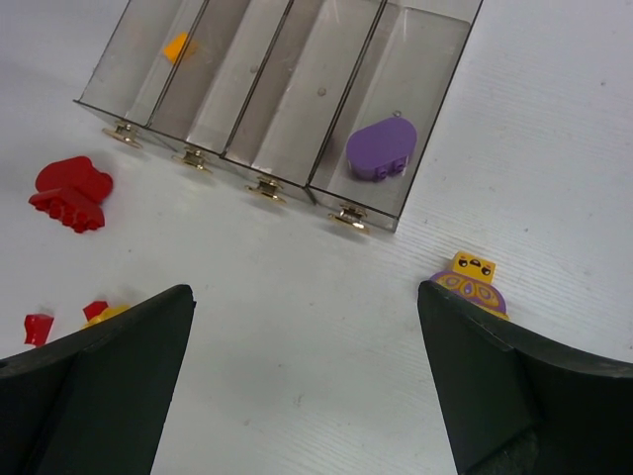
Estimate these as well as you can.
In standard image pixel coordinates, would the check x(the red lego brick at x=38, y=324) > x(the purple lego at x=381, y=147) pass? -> no
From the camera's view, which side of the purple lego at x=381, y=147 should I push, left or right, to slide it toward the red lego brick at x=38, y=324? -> right
